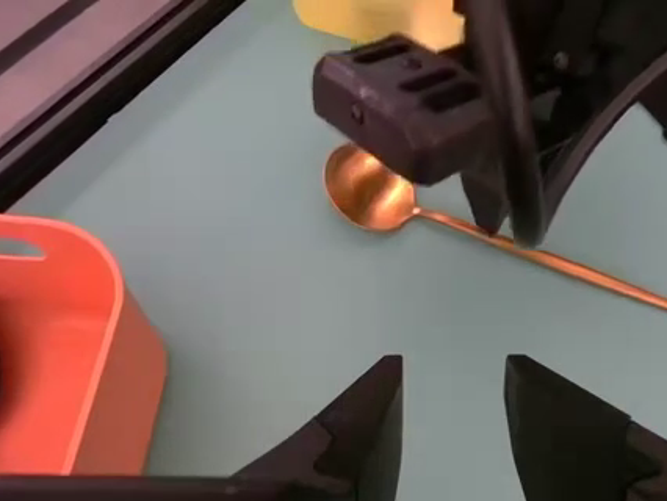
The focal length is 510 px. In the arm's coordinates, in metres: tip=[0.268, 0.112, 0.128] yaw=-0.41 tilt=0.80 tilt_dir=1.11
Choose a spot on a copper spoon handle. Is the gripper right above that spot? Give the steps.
Copper spoon handle: at (614, 287)
Going straight down, the gripper lands at: (414, 458)
Error right in the picture ≈ 0.106 m
Error up in the picture ≈ 0.087 m
Picture right, in the arm's axes = (cos(yaw), sin(yaw)) = (cos(-0.41), sin(-0.41)) = (0.917, -0.399)
Picture up, in the arm's axes = (-sin(yaw), cos(yaw)) = (0.399, 0.917)
Move = error right × picture right + error up × picture up = 0.106 × (0.917, -0.399) + 0.087 × (0.399, 0.917) = (0.132, 0.037) m
Target = tip + move = (0.268, 0.112) + (0.132, 0.037) = (0.400, 0.149) m
Distance to move = √(0.132² + 0.037²) = 0.137 m
Lined up (within 0.02 m)? 0.137 ≥ 0.02, so no
